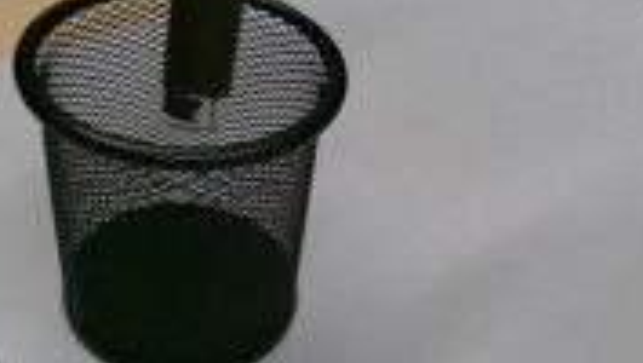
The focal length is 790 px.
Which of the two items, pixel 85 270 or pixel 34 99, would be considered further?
pixel 85 270

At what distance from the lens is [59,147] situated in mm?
210

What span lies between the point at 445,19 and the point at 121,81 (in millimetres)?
253

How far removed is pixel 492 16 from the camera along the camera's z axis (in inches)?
19.02

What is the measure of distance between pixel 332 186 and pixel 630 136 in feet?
0.547

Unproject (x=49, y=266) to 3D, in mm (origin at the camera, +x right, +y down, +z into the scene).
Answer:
(-100, 32, 290)

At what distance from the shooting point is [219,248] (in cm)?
22.3

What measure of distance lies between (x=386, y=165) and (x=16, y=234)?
0.160 m

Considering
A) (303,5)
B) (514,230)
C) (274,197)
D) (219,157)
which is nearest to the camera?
(219,157)

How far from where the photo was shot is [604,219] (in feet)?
1.158

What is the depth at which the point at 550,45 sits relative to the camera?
46.5cm

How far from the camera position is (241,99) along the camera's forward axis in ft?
0.878

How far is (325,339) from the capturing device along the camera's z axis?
0.917ft

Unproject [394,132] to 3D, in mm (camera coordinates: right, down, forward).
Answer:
(35, -22, 380)

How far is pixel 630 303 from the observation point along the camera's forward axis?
1.030 ft

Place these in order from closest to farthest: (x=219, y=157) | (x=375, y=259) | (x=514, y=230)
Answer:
(x=219, y=157)
(x=375, y=259)
(x=514, y=230)

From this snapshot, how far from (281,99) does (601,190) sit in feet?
0.609

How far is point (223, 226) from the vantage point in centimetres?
21.7

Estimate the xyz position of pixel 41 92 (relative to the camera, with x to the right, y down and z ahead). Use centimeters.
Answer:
(-7.1, -2.2, 20.6)

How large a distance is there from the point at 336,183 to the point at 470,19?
0.584 ft

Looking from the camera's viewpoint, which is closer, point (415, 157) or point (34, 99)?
point (34, 99)

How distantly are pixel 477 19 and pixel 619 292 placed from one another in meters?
0.212
